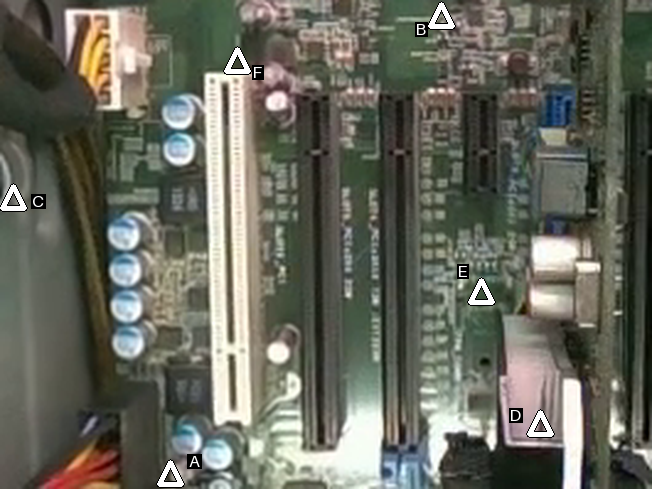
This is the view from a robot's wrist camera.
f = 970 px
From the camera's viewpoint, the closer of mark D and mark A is mark D.
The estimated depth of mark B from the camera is 23.7 cm.
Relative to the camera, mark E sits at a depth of 24.5 cm.
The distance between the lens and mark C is 22.1 cm.
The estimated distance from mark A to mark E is 9.0 cm.
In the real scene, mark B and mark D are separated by 13.4 cm, point to point.
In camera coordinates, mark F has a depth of 24.6 cm.
